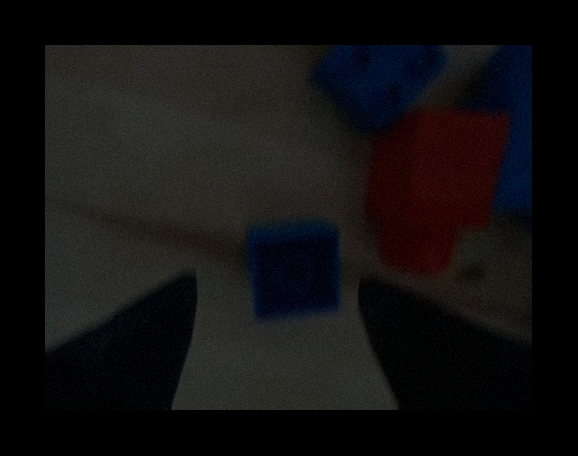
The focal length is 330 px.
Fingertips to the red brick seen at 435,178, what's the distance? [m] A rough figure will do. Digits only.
0.06

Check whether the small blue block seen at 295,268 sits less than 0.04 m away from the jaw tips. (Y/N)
Y

